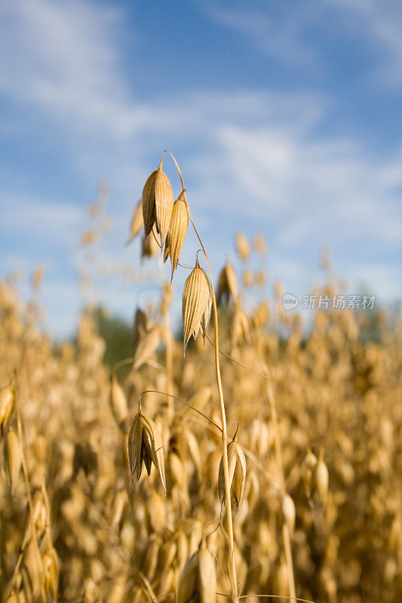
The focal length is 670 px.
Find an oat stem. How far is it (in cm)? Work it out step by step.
Pixel: (222, 410)
Opposite edges: (168, 151), (237, 600)
Span in the image = sqrt((237 - 168)^2 + (600 - 151)^2) = 454 px
Real span ≈ 11.6 cm
Distance = focal length * real span / span in the image = 670 * 11.6 / 454 = 17.1 cm
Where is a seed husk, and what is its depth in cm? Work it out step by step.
Pixel: (195, 304)
Opposite edges: (185, 353), (197, 259)
Span in the image = sqrt((197 - 185)^2 + (353 - 259)^2) = 95 px
Real span ≈ 2.5 cm
Distance = focal length * real span / span in the image = 670 * 2.5 / 95 = 17.6 cm
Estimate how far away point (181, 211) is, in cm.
18.3
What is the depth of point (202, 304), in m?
0.178
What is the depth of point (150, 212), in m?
0.184
